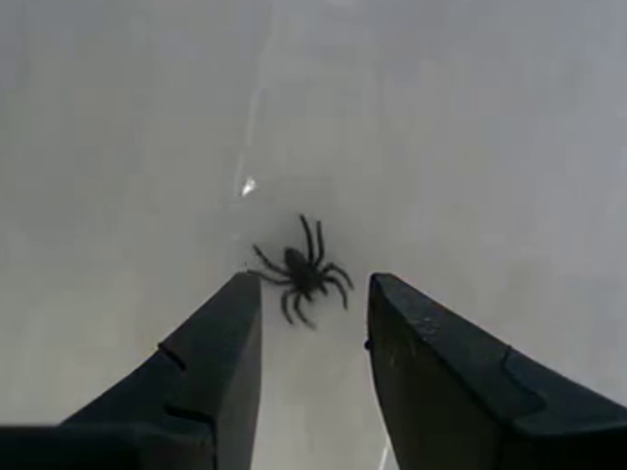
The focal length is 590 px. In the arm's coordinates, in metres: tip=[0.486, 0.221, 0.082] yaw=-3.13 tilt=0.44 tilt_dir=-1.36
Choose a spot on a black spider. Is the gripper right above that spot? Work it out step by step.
Black spider: at (305, 272)
Going straight down, the gripper lands at: (329, 288)
Gap right in the image ≈ -0.008 m
Gap up in the image ≈ 0.005 m
Image right, in the arm's axes = (cos(yaw), sin(yaw)) = (cos(-3.13), sin(-3.13)) = (-1.000, -0.012)
Image up, in the arm's axes = (-sin(yaw), cos(yaw)) = (0.012, -1.000)
Move = gap right × image right + gap up × image up = -0.008 × (-1.000, -0.012) + 0.005 × (0.012, -1.000) = (0.008, -0.005) m
Target = tip + move = (0.486, 0.221) + (0.008, -0.005) = (0.494, 0.216) m
Length of the move = √(0.008² + (-0.005)²) = 0.009 m
Lined up (within 0.02 m)? 0.009 < 0.02, so yes
